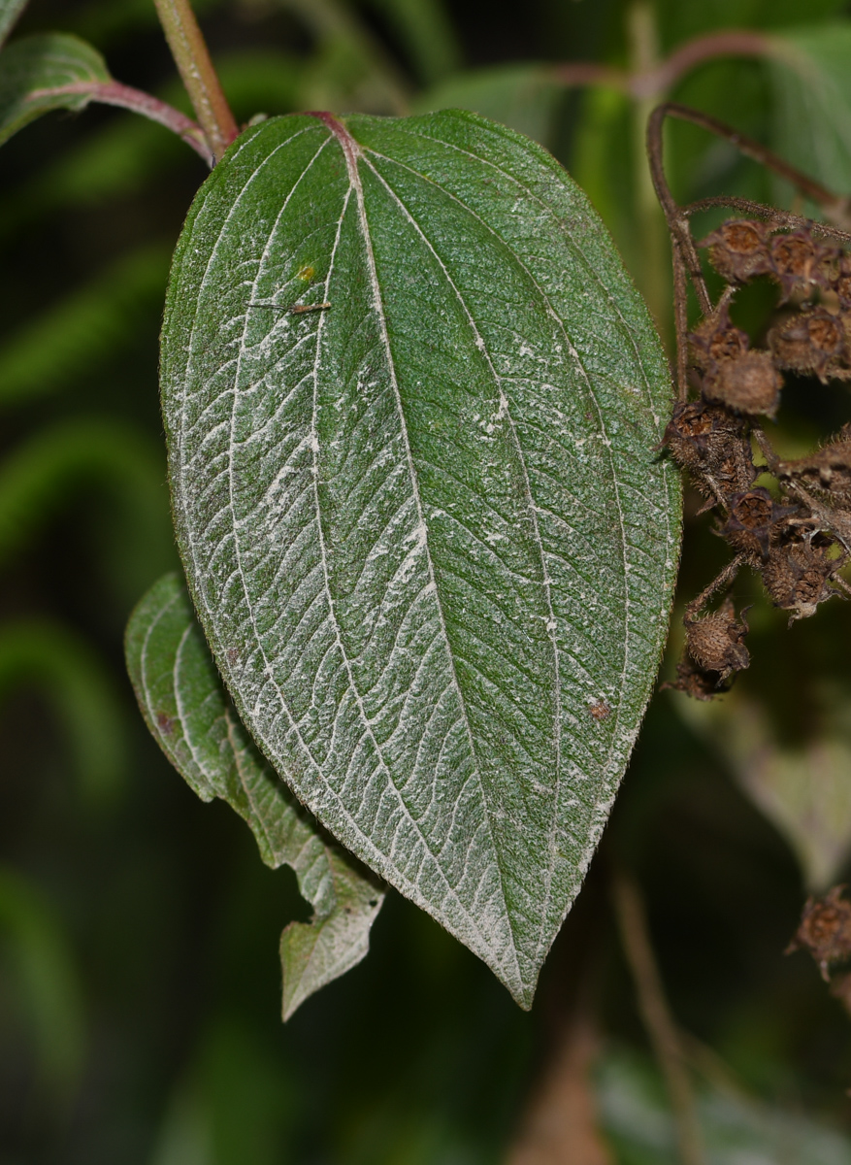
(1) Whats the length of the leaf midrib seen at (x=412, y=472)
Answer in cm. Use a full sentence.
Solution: Taking its longest dimension, the leaf midrib seen at (x=412, y=472) measures about 8.6 centimeters.
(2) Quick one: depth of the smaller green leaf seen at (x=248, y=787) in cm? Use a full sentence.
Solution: The z-distance from the camera to the smaller green leaf seen at (x=248, y=787) is 17.1 centimeters.
